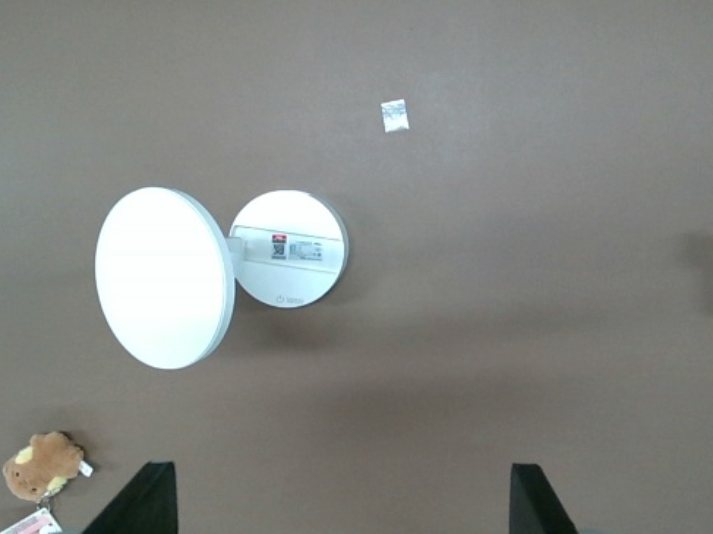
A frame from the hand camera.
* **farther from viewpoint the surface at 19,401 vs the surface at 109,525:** the surface at 19,401
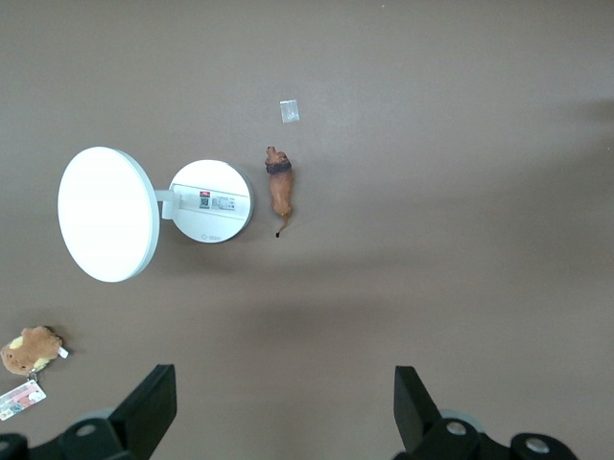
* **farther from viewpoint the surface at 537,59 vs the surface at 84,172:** the surface at 537,59
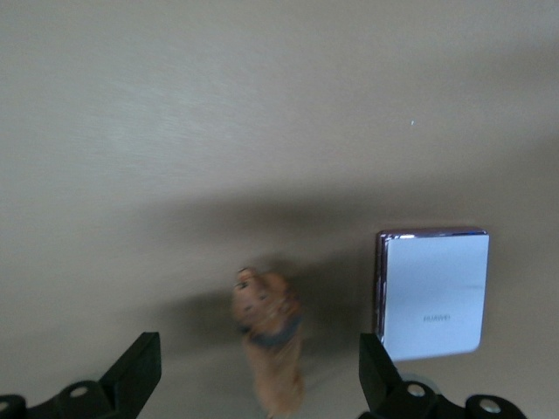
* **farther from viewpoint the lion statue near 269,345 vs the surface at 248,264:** the surface at 248,264
